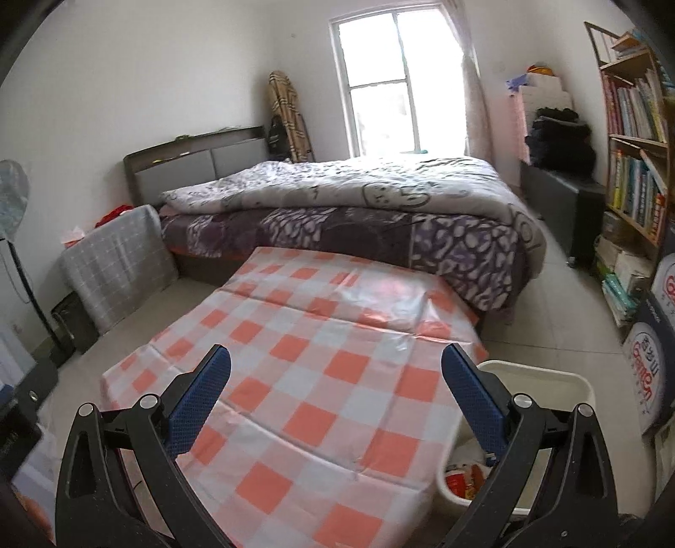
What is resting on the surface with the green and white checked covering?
The checked covering is orange-red and white rather than green and white, and no objects appear to be resting on it.

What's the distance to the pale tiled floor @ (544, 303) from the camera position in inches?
about 29.3 inches

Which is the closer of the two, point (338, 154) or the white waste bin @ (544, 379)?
the white waste bin @ (544, 379)

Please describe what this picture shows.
The picture shows a bedroom with a bed beneath a bright window, a bookshelf, a fan, and a checked cloth-covered surface in front of two black gripper fingers with blue pads.

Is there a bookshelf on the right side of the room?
Yes, a bookshelf filled with books stands on the right side of the room.

